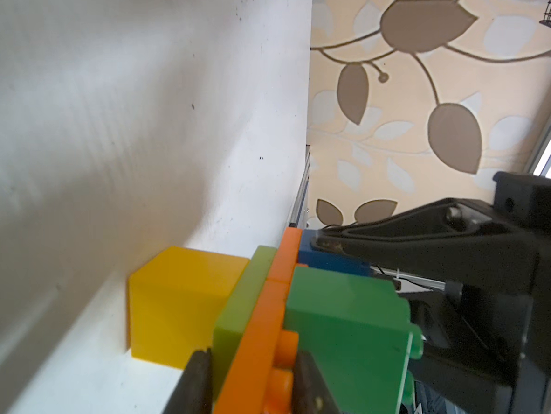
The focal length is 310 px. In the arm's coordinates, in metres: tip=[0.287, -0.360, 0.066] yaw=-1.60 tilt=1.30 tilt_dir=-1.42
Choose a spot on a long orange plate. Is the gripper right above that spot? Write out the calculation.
Long orange plate: at (255, 347)
Spot straight below the gripper: (109, 333)
Offset right in the picture ≈ -0.010 m (measured parallel to the ground, though from here the point appears right of the landing spot)
Offset up in the picture ≈ 0.017 m (measured parallel to the ground, though from here the point appears below the landing spot)
Picture right, in the arm's axes = (cos(yaw), sin(yaw)) = (cos(-1.60), sin(-1.60)) = (-0.029, -1.000)
Picture up, in the arm's axes = (-sin(yaw), cos(yaw)) = (1.000, -0.029)
Move = offset right × picture right + offset up × picture up = -0.010 × (-0.029, -1.000) + 0.017 × (1.000, -0.029) = (0.017, 0.010) m
Target = tip + move = (0.287, -0.360) + (0.017, 0.010) = (0.304, -0.350) m
Distance to move = √(0.017² + 0.010²) = 0.01972 m
Lined up (within 0.02 m)? 0.01972 < 0.02, so yes
